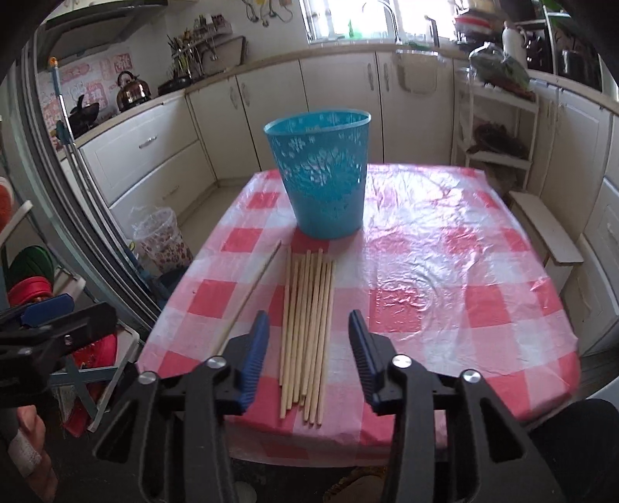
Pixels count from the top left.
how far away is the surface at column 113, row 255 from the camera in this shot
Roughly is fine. 0.46m
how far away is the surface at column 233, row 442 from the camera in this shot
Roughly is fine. 0.21m
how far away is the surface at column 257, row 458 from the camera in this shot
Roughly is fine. 0.22m
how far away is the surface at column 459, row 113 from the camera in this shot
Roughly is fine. 0.82m
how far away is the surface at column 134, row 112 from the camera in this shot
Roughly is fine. 0.78m
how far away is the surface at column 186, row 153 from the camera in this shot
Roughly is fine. 1.23m
